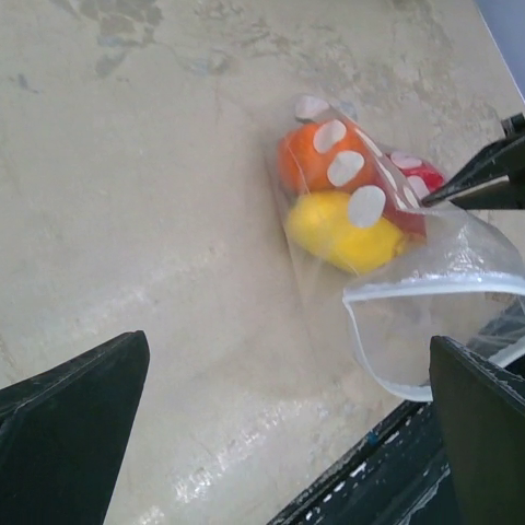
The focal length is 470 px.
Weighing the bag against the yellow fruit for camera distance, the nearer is the bag.
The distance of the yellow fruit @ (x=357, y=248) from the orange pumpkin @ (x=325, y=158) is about 8.0cm.
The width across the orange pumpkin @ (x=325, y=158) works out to 5.2cm.
